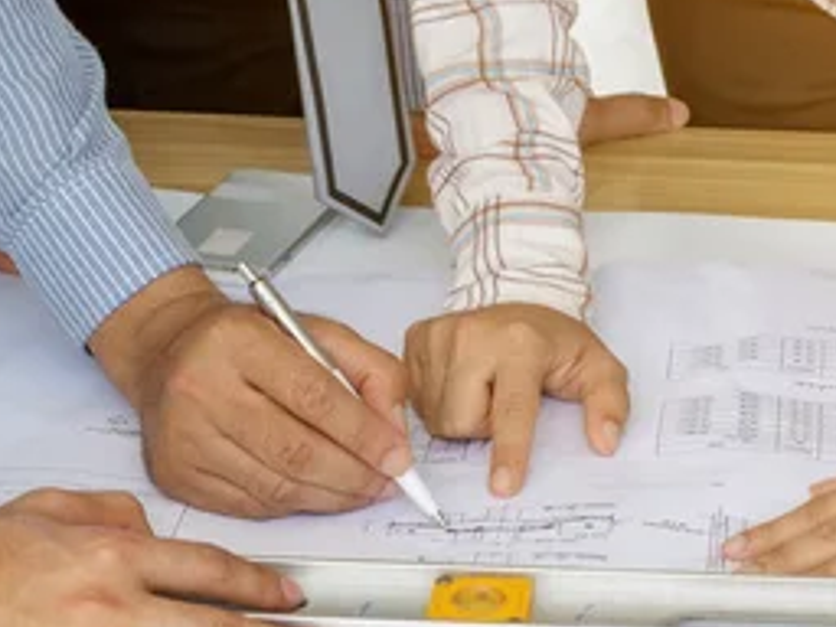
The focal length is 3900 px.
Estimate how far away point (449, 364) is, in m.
1.473
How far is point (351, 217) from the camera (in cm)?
163.2
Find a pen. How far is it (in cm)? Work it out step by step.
Pixel: (324, 360)
Endpoints: (243, 266), (449, 527)
Span in the image = √((449 - 243)² + (527 - 266)²) = 333 px
Actual span ≈ 12.5 cm
Distance = focal length · actual span / span in the image = 3900 · 12.5 / 333 = 146.4 cm
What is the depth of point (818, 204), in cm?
163.7
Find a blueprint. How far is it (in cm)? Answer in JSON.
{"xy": [651, 501], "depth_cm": 140.0}
